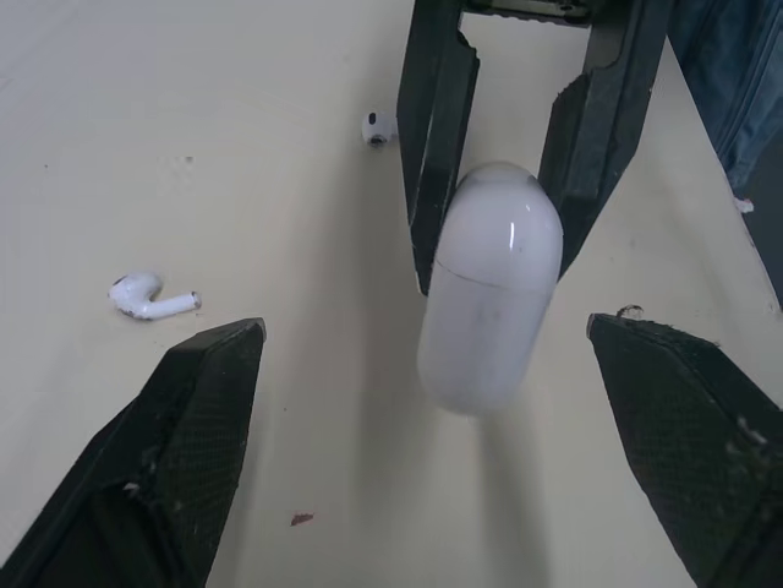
Q1. Tell me how long the case at 489,288 is, end to end. No need to be exact.
A1. 5 centimeters.

Q2. How far is the case at 489,288 from me, looking through this camera? No need to be exact.
A2. 8 centimeters.

Q3. Give the 3D distance separating the case at 489,288 and the earbud at 138,301. No need to be exact.
A3. 14 centimeters.

Q4. How much jaw opening does the case at 489,288 require? No need to be exact.
A4. 2 centimeters.

Q5. I'd like the distance from the camera to the earbud at 138,301. No need to be exact.
A5. 17 centimeters.

